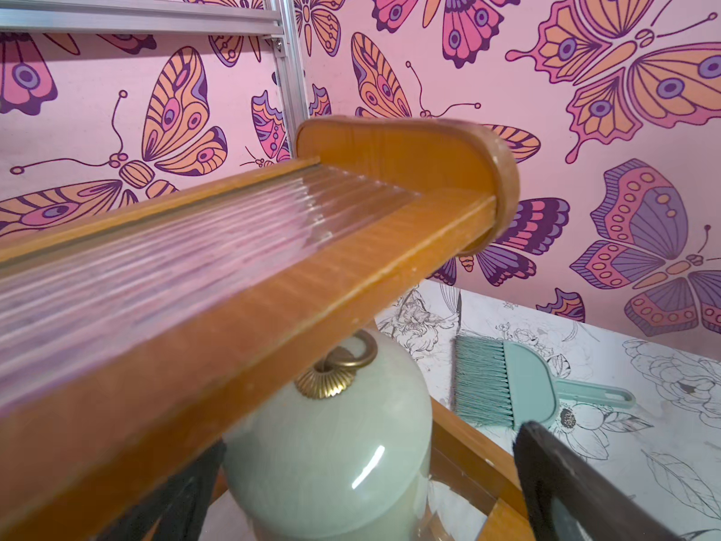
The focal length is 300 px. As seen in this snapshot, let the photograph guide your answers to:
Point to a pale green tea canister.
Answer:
(326, 468)

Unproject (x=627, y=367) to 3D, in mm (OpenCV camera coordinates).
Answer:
(336, 115, 371)

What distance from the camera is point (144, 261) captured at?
8.6cm

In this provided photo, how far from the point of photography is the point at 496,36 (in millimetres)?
385

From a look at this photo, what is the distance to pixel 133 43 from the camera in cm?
38.8

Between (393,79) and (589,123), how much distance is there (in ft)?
0.944

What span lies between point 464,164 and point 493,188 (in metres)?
0.011

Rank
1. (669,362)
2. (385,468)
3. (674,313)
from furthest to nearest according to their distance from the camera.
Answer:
(674,313)
(669,362)
(385,468)

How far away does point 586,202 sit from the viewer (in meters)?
0.412

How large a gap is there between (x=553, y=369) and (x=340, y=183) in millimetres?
393

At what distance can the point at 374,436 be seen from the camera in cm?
9.5

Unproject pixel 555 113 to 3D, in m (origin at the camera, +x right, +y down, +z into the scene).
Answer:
(0.258, -0.194, 0.387)

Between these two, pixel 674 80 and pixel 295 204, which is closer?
pixel 295 204

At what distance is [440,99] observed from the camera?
46.0 cm

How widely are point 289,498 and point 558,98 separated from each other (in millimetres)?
483

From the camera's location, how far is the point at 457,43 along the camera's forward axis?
414 mm

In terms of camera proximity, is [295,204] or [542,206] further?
[542,206]

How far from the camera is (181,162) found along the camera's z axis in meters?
0.468
